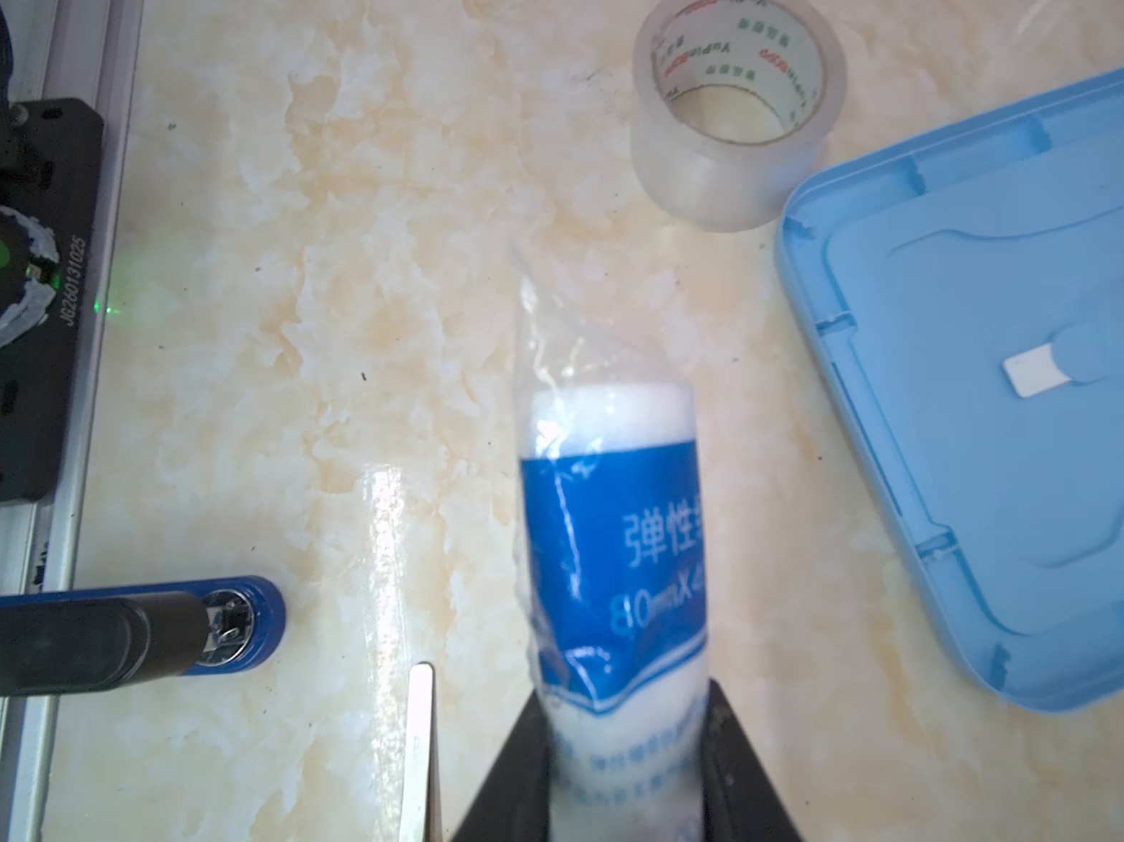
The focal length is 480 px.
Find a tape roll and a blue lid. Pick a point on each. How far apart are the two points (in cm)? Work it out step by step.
Tape roll: at (739, 70), depth ≈ 26.2 cm
Blue lid: at (1046, 274), depth ≈ 24.2 cm
Offset in the image plane ≈ 18.6 cm
Depth offset = 26.2 - 24.2 = 2.0 cm
Straight-line distance = √(offset in the image plane² + depth offset²) = √(18.6² + 2.0²) = 18.7 cm
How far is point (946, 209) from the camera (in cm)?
24.9
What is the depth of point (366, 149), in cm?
26.3
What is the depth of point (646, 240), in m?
0.252
